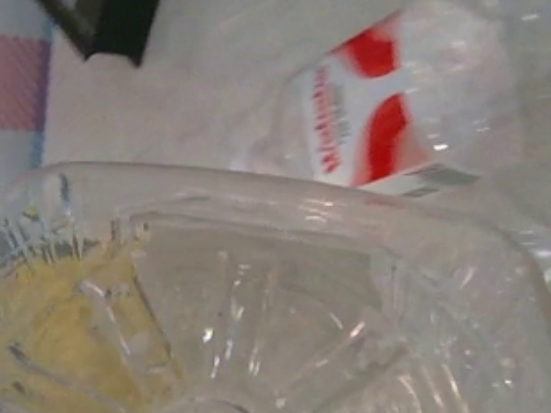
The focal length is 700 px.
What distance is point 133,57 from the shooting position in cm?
48.0

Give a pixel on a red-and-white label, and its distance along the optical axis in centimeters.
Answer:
[385,114], 24.3 centimeters

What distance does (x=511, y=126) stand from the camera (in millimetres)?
280

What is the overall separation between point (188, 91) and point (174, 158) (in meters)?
0.044

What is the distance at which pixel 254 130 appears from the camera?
1.293 feet

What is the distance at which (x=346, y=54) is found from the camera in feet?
0.864

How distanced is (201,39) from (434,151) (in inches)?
9.18

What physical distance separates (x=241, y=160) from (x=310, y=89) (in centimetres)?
13.5

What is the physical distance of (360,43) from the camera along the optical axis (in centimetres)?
25.9

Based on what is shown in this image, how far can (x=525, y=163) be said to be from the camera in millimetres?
275

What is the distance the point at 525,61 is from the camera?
0.277 meters

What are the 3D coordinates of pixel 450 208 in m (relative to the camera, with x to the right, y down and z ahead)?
(0.070, 0.002, 0.297)

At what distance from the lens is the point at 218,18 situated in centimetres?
42.0

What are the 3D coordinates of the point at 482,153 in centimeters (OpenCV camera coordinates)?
(7.9, -2.0, 28.8)
